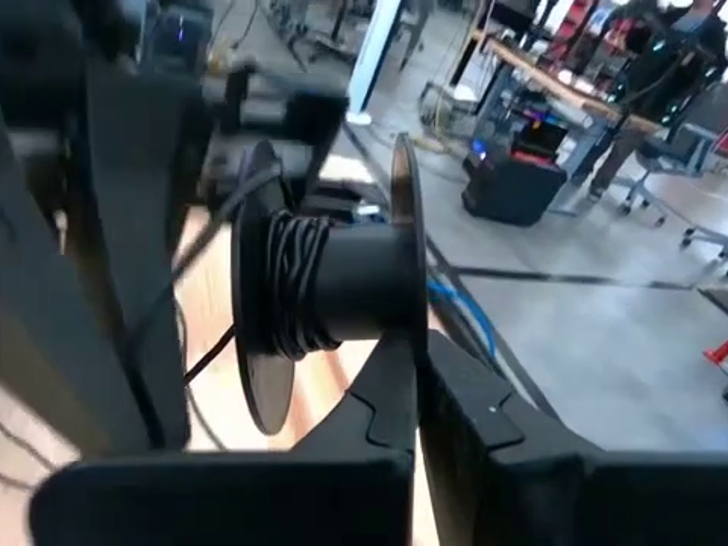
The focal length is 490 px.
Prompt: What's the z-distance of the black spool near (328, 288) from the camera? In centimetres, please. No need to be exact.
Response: 12 centimetres

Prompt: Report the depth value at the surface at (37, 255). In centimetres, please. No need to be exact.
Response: 8 centimetres

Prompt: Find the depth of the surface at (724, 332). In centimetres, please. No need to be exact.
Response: 289 centimetres

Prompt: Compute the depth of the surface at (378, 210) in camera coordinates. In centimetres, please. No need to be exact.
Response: 63 centimetres

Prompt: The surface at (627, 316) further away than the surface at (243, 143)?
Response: yep

